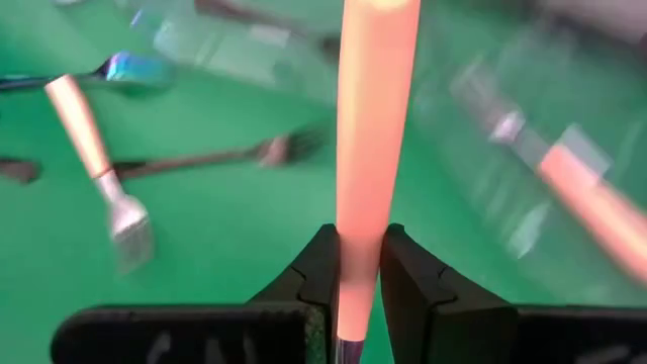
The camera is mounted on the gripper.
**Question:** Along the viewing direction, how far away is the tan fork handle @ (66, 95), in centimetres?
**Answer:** Close to 30.0 centimetres.

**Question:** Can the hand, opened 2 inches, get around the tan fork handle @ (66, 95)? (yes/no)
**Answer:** yes

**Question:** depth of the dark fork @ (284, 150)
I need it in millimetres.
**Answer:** Approximately 282 millimetres.

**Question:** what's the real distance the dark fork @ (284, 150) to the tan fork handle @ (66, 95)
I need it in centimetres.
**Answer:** I'd say 21.3 centimetres.

